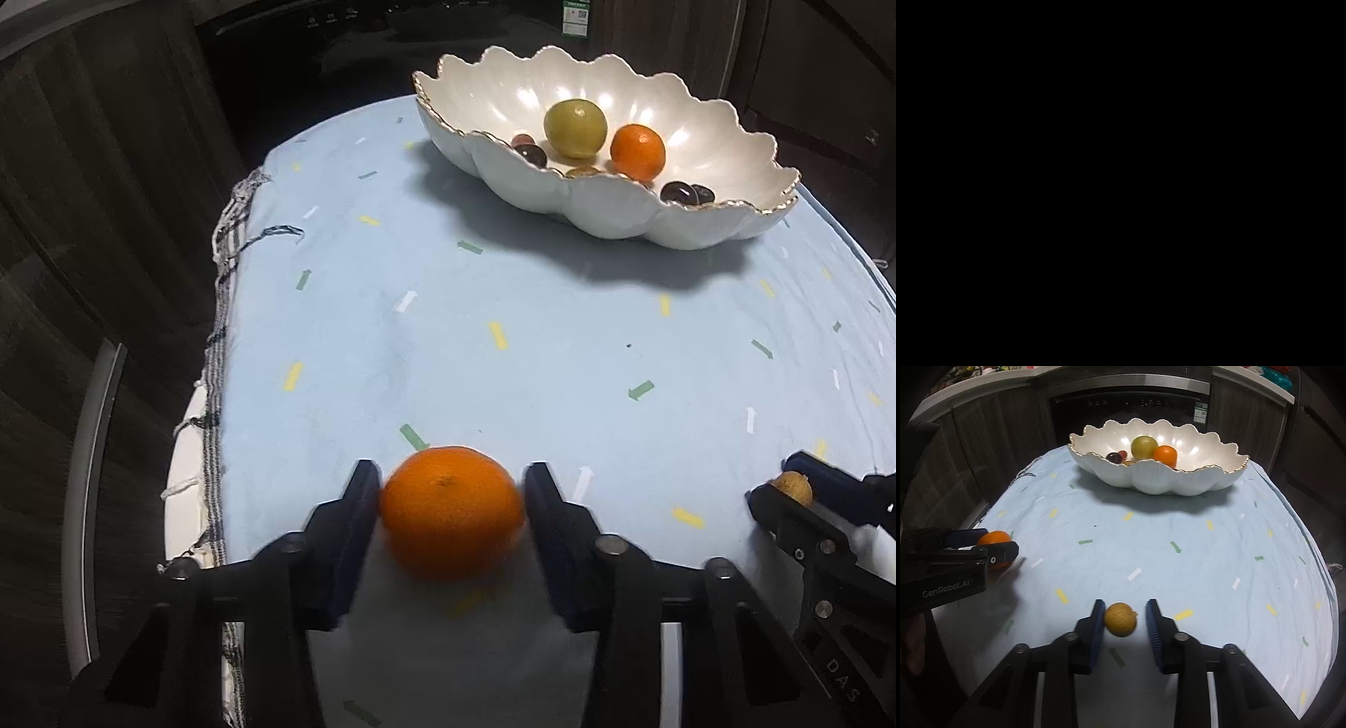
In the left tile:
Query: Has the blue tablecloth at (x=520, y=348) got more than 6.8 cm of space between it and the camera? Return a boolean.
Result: True
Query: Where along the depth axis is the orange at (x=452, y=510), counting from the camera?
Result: 10.0 cm.
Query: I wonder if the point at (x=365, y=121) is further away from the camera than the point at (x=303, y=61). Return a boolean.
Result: False
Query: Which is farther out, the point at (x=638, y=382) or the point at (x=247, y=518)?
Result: The point at (x=638, y=382).
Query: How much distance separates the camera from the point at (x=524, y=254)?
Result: 20.0 cm.
